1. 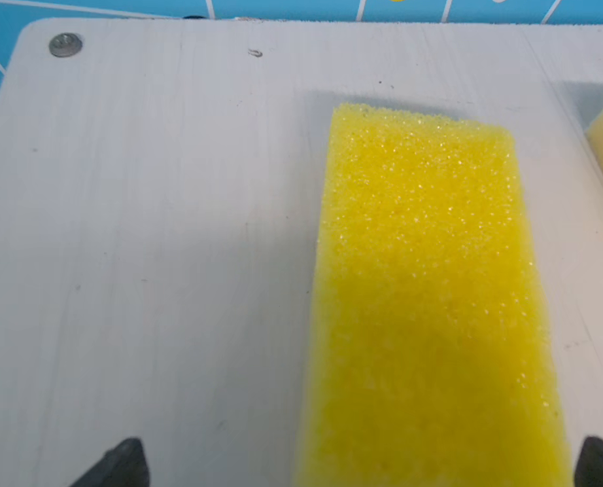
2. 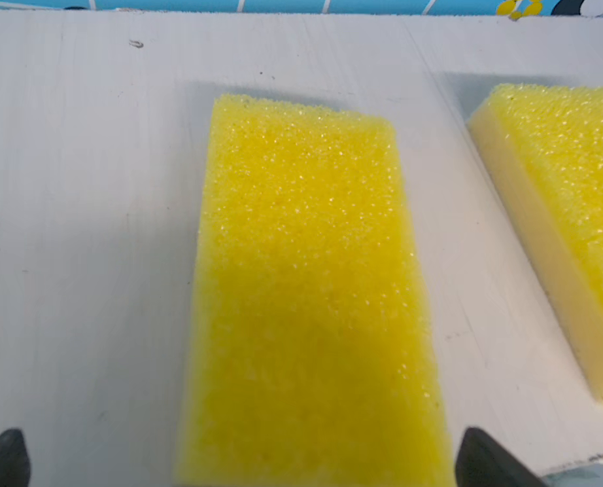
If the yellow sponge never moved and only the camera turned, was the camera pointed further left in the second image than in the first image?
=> No.
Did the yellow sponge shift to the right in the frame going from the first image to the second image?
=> No.
